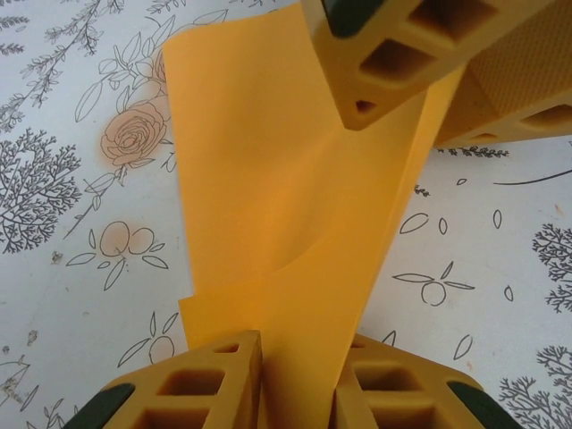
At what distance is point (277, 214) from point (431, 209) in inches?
1.85

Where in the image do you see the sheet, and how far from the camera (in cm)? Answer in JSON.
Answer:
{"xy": [278, 206], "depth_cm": 11.2}

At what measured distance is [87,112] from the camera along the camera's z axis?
0.475 ft

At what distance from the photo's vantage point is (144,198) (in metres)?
0.124

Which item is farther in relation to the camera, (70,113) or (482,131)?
(70,113)

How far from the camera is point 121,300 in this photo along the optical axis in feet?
0.366

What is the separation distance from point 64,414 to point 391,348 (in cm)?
9.5

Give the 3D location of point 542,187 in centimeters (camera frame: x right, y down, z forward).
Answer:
(7.7, -0.8, 10.3)

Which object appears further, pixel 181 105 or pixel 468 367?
pixel 181 105

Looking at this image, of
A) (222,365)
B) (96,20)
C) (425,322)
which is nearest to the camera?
(222,365)

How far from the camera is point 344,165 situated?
10.1 centimetres

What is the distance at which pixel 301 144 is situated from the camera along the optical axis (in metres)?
0.117

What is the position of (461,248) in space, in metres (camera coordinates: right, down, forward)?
(0.052, 0.010, 0.101)

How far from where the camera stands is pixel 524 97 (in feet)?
0.235

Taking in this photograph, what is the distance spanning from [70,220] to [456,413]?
129 millimetres

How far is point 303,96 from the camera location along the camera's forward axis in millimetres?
121

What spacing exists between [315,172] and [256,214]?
23 mm

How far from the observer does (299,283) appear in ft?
0.315
